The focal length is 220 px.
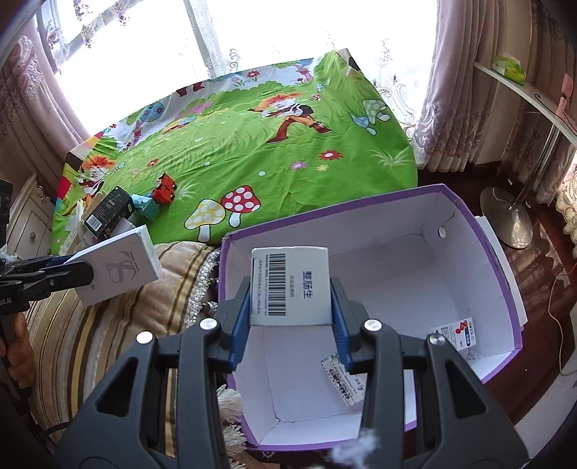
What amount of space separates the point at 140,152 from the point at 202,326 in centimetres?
63.4

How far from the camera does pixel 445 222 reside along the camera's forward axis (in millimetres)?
267

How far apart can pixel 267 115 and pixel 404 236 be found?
0.38 m

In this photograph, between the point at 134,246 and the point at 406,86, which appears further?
the point at 406,86

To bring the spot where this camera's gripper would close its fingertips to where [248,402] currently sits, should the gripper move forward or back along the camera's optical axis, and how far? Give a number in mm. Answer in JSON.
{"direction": "forward", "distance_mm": 42}

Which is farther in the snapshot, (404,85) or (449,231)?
(404,85)

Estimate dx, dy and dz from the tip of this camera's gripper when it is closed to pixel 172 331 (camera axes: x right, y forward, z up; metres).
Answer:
(-0.101, 0.021, -0.053)

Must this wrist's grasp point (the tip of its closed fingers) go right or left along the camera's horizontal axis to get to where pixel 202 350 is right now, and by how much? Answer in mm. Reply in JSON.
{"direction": "left", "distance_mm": 32}

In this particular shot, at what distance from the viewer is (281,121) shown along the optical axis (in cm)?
42.0

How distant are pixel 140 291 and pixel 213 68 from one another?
79.1 centimetres

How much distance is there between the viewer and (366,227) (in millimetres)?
291

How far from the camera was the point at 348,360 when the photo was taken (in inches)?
2.63

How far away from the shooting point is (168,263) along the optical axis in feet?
0.68

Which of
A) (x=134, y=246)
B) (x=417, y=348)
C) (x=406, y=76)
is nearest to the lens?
(x=417, y=348)

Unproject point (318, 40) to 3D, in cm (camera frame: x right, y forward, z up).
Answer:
(9.4, 58.1, 65.0)

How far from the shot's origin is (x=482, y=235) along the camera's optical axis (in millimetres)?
195

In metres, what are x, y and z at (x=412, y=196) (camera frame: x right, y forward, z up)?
(0.155, 0.256, 0.036)

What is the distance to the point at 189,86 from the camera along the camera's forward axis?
608 mm

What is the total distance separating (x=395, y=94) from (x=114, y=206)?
110.5 cm

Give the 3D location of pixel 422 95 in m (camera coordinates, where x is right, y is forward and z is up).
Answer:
(0.625, 0.801, 0.617)

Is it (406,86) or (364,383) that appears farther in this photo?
(406,86)

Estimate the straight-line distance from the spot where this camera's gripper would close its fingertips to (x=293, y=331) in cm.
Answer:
18.6

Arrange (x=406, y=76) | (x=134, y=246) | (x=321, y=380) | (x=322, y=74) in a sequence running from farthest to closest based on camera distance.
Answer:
(x=406, y=76), (x=322, y=74), (x=321, y=380), (x=134, y=246)

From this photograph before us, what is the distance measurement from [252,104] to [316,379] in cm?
60.6

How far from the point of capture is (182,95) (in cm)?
61.0

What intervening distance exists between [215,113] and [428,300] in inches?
25.09

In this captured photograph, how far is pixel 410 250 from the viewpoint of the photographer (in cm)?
31.9
